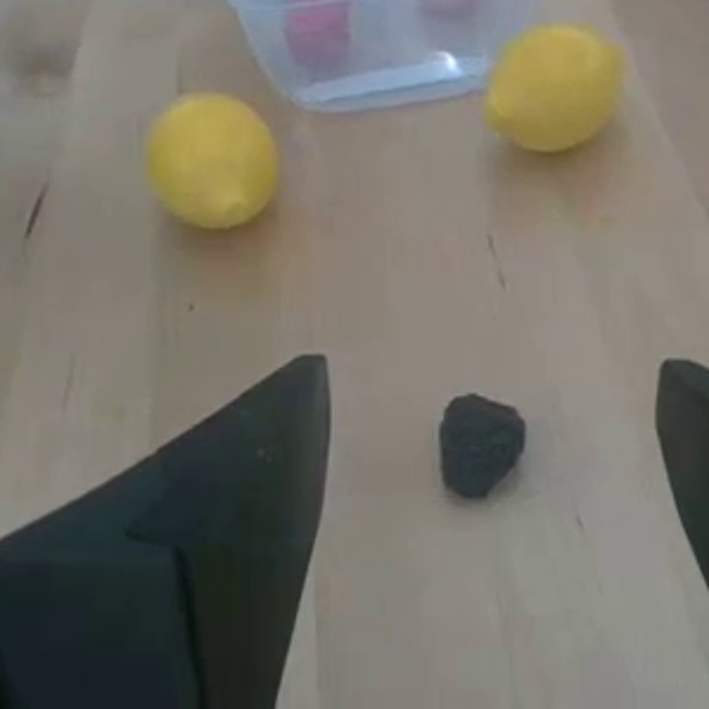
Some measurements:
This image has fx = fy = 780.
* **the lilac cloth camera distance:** Can't see any lilac cloth.
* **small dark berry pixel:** x=480, y=444
